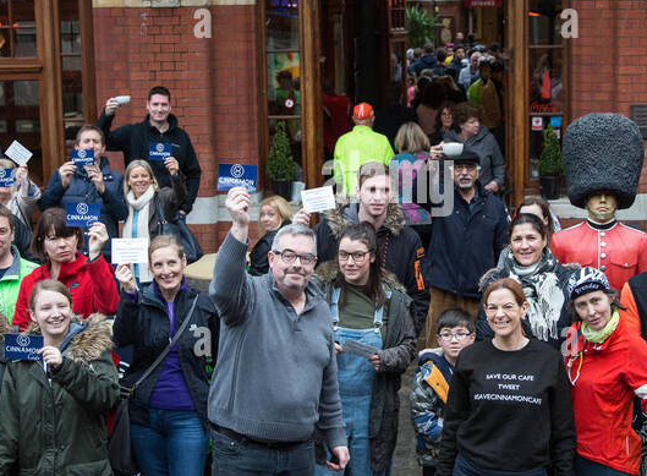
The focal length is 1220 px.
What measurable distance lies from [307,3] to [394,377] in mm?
7264

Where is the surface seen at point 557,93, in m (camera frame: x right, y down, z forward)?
(2.54, -1.57, 13.20)

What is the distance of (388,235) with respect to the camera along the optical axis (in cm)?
750

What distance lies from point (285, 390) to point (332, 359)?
1.26 ft

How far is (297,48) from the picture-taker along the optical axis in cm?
1348

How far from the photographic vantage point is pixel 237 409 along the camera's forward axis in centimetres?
577

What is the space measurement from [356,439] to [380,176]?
165cm

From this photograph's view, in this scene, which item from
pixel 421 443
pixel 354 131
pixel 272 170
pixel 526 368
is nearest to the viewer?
pixel 526 368

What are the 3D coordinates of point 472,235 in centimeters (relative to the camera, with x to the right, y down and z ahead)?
(104, -2, 850)

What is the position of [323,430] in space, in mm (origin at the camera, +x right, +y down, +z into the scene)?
(3, 964, 6154)

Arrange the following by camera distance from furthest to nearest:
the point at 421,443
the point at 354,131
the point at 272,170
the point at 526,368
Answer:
1. the point at 272,170
2. the point at 354,131
3. the point at 421,443
4. the point at 526,368

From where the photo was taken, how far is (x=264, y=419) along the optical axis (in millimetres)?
5743

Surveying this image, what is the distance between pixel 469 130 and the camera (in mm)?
11695

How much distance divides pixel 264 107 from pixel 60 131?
90.4 inches

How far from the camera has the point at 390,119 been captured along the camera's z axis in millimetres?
13717

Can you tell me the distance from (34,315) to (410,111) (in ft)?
27.6

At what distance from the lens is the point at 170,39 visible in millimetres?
12873

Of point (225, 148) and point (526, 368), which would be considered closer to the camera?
point (526, 368)

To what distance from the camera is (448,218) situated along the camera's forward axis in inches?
340

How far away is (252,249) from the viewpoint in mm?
8145

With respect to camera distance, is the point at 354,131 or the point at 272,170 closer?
the point at 354,131

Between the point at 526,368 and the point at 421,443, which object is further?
the point at 421,443

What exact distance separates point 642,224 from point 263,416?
316 inches
